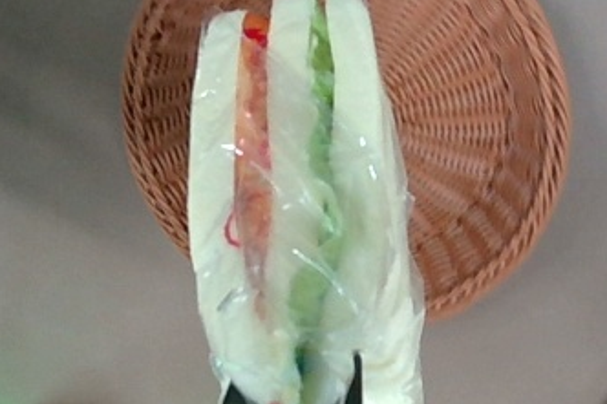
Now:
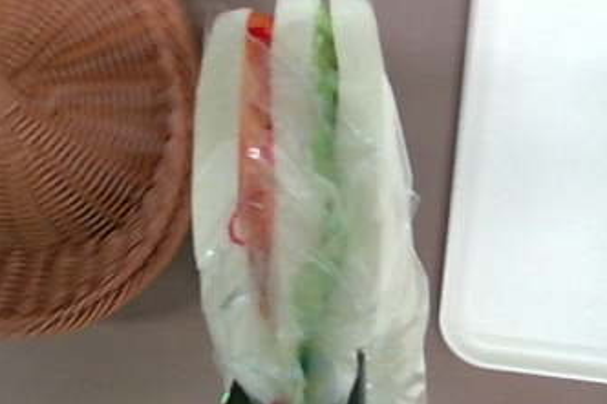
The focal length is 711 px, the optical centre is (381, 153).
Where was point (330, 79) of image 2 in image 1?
moved
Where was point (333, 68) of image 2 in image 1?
moved
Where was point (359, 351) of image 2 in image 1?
moved
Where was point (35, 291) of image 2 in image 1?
hidden
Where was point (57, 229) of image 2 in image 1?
hidden
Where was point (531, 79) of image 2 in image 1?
out of view
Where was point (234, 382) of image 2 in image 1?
on the gripper
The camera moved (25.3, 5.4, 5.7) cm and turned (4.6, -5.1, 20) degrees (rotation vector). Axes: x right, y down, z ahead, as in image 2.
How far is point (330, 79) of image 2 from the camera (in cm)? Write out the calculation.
Same point in image 1: it moved, so can't triangulate
Estimated depth ≈ 14.8 cm
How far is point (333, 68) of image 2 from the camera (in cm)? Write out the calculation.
Same point in image 1: it moved, so can't triangulate
Estimated depth ≈ 15.1 cm
